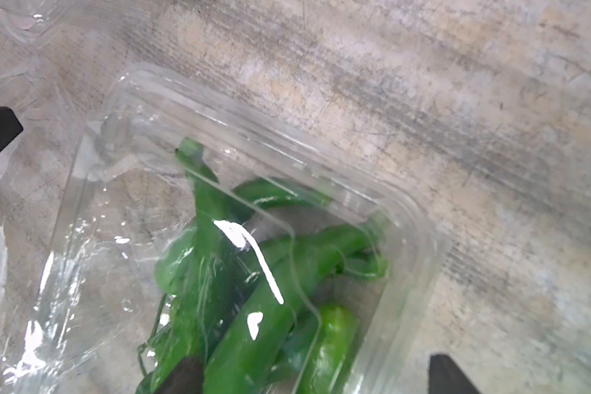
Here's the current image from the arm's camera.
Operator: how far away is the thicker pepper at (245, 345) from the camera in this shot
Give it in centimetres.
Robot: I'd estimate 13.2 centimeters.
Operator: Horizontally speaking, is the thicker pepper at (245, 345) right of the tool tip? Yes or no?
Robot: No.
Operator: Left or right: where is the container at (106, 317) relative to the jaws?
Robot: For the container at (106, 317), it's left.
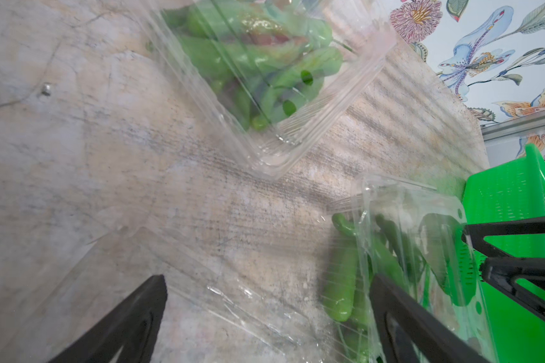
Operator: how far away is the green basket at (512, 191) from the camera in this shot
Give it in centimetres.
Robot: I'd estimate 30.8 centimeters.
Operator: Horizontally speaking, is the green basket at (512, 191) right of the tool tip? Yes or no?
Robot: Yes.
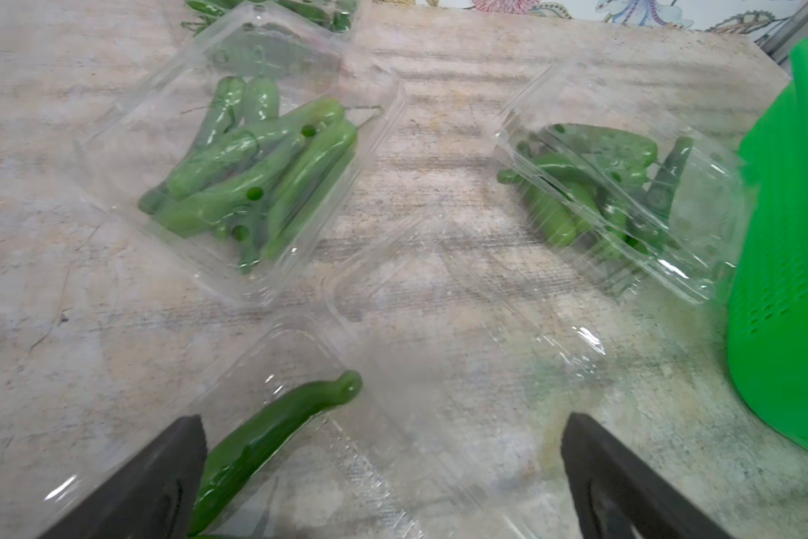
Operator: how far away is the green basket at (792, 308) from the camera in this shot
Give it in centimetres.
Robot: I'd estimate 21.0 centimeters.
Operator: Horizontally speaking, is the green basket at (792, 308) right of the tool tip? Yes or no?
Robot: Yes.
